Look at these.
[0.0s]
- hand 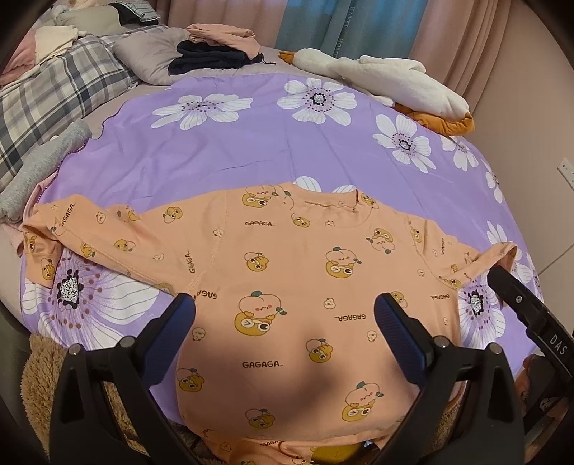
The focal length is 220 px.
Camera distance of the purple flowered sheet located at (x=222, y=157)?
33.9 cm
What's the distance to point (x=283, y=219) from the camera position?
27.9 cm
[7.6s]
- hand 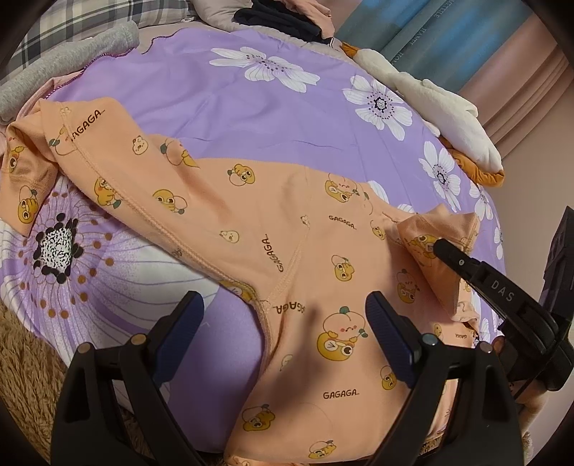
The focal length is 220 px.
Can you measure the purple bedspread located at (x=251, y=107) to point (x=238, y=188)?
15.0 cm
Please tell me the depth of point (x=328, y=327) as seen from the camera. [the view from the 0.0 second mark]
19.8 cm
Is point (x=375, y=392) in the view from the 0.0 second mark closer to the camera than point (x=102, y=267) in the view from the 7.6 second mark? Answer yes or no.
no
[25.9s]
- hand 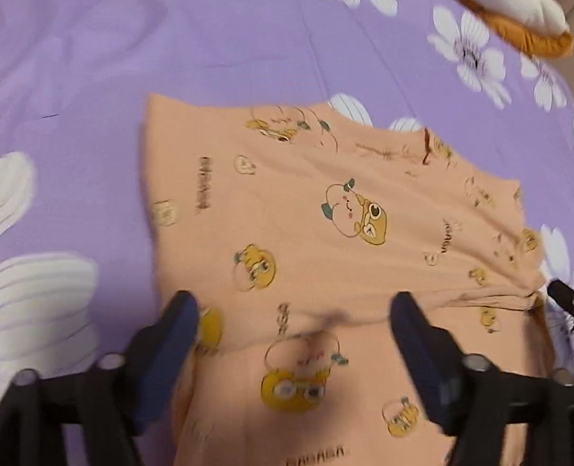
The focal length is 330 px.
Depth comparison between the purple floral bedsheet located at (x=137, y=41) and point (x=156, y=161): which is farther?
the purple floral bedsheet located at (x=137, y=41)
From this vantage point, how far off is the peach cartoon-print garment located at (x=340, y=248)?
19.7 cm
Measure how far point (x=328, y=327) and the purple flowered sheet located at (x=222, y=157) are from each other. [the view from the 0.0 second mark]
29.8 cm
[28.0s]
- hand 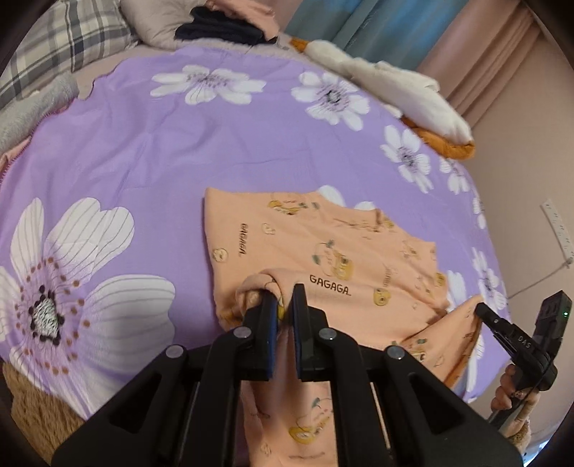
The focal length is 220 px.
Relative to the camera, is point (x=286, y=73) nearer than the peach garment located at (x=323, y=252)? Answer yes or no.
no
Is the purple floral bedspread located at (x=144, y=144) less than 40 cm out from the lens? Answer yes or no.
yes
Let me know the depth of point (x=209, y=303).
16.2 cm
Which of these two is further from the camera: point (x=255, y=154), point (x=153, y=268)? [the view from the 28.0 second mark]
point (x=255, y=154)
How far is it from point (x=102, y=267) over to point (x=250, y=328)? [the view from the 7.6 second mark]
10.5 cm
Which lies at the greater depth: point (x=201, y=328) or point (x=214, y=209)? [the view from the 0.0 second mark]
point (x=214, y=209)
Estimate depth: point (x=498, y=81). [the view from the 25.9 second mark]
53.0 cm
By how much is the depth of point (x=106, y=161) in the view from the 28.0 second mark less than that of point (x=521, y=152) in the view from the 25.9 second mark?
23.5 cm
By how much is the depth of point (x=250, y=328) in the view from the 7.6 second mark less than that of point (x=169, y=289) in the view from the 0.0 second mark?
5.0 cm
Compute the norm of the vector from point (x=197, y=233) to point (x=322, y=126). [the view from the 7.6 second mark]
28.1 cm
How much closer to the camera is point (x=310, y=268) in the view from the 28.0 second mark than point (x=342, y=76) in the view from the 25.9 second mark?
8.5 cm
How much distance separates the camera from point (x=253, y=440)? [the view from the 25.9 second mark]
13.3 cm
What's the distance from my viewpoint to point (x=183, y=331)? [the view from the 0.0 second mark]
9.0 cm
